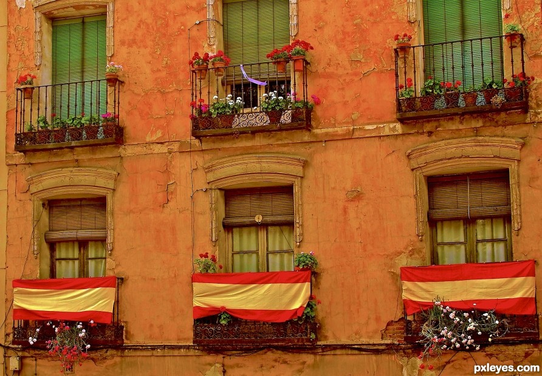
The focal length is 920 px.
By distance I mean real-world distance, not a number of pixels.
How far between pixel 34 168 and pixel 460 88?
7065mm

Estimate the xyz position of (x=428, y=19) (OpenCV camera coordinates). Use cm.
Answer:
(239, -256, 1398)

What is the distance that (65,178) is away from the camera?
593 inches

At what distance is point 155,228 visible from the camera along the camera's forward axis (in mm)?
14602

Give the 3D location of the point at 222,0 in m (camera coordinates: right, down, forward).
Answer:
(-0.80, -3.06, 15.03)

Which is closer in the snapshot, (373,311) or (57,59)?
(373,311)

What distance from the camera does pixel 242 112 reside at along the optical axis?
1417 centimetres

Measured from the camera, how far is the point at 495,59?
1346 cm

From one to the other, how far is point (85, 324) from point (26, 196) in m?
2.45

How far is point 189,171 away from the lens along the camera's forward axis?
14.5 m

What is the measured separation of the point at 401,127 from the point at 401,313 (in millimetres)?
2703

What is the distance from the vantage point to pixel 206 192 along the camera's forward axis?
567 inches

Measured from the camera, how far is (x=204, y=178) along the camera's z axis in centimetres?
1444

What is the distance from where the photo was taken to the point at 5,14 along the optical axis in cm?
1587

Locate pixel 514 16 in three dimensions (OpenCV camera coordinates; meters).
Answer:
(3.51, -2.47, 13.24)

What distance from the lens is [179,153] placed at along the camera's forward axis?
48.0 feet

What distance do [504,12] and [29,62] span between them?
25.7ft

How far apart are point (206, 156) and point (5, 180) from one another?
3635 mm

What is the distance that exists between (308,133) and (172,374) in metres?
4.24

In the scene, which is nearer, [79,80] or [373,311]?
[373,311]
